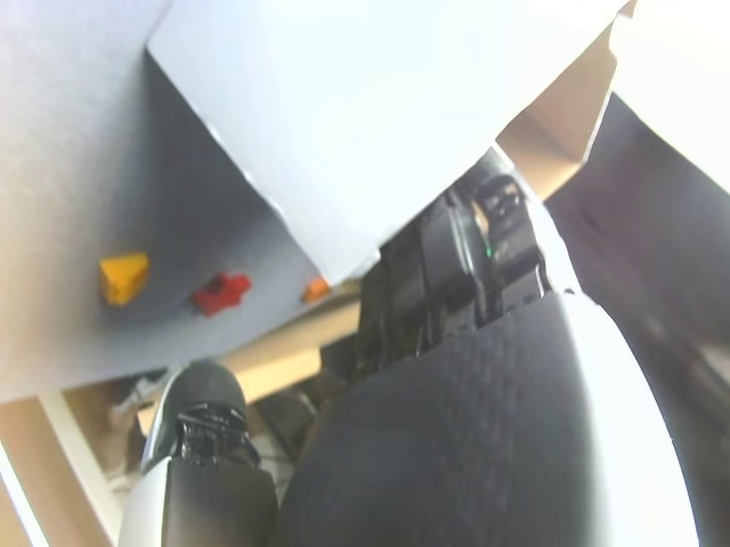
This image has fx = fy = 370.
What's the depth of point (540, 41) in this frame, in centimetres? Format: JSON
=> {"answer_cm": 11.4}
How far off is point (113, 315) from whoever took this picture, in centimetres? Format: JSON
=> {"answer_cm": 33.2}
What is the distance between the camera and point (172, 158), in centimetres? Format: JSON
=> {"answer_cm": 24.5}
